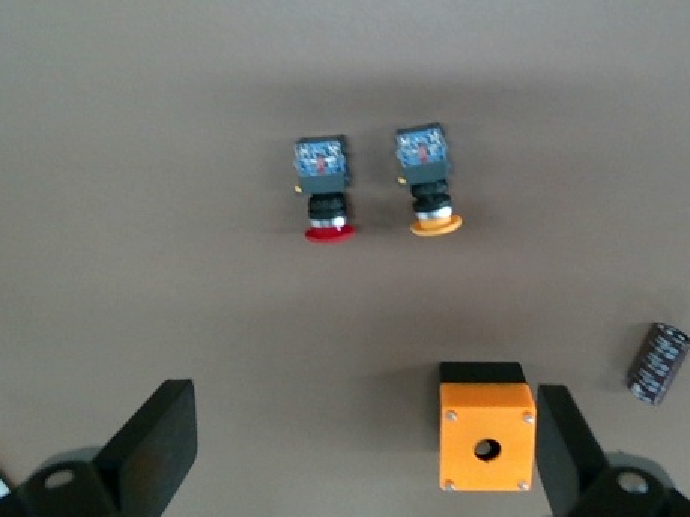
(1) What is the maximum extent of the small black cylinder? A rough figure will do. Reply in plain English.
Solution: The longest side of the small black cylinder is approximately 68 millimeters.
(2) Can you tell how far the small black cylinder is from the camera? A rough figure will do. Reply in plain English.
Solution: In this image, the depth of the small black cylinder is roughly 475 millimeters.
